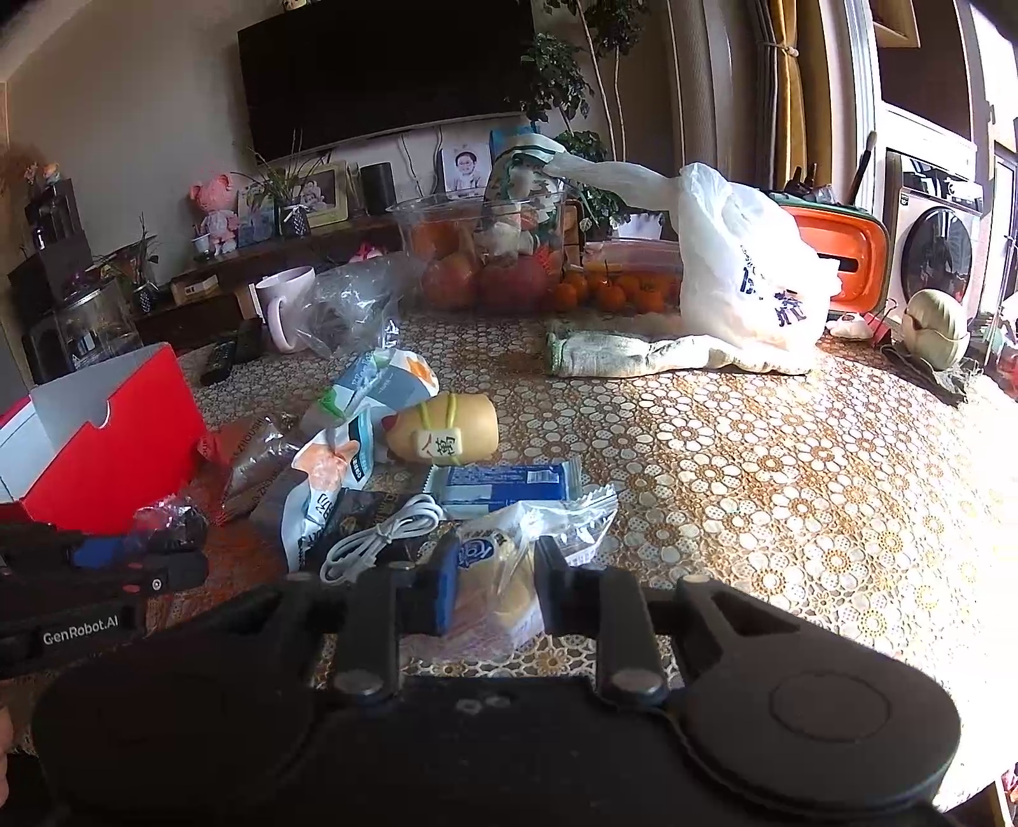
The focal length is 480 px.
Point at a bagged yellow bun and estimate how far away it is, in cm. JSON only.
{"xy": [453, 429], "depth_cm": 30.1}
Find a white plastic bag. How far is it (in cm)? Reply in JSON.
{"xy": [747, 259], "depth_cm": 37.6}
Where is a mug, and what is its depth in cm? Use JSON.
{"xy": [280, 294], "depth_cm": 51.0}
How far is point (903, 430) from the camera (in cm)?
29.5
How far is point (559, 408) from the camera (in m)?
0.380
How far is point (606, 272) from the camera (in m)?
0.576
